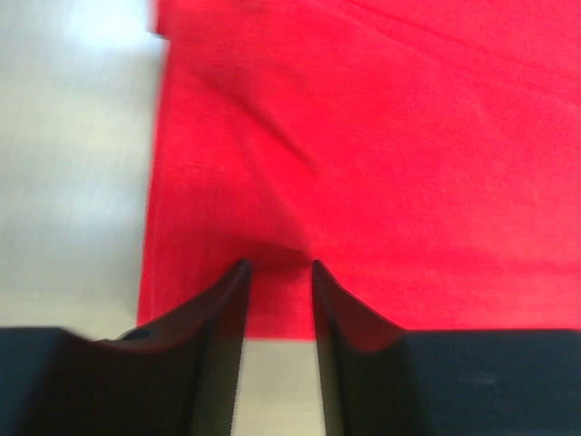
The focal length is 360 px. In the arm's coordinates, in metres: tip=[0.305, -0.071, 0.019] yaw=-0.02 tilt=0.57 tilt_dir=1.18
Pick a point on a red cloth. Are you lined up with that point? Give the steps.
Red cloth: at (394, 141)
Spot straight below the gripper: (273, 256)
Offset right in the picture: about 0.057 m
Offset up in the picture: about 0.048 m
Picture right, in the arm's axes = (cos(yaw), sin(yaw)) = (cos(-0.02), sin(-0.02)) = (1.000, -0.020)
Picture up, in the arm's axes = (-sin(yaw), cos(yaw)) = (0.020, 1.000)
Move = offset right * picture right + offset up * picture up = 0.057 * (1.000, -0.020) + 0.048 * (0.020, 1.000) = (0.058, 0.047) m
Target = tip + move = (0.305, -0.071) + (0.058, 0.047) = (0.363, -0.024) m
Distance to move = sqrt(0.058^2 + 0.047^2) = 0.075 m
Lined up (within 0.02 m)? 0.075 >= 0.02, so no
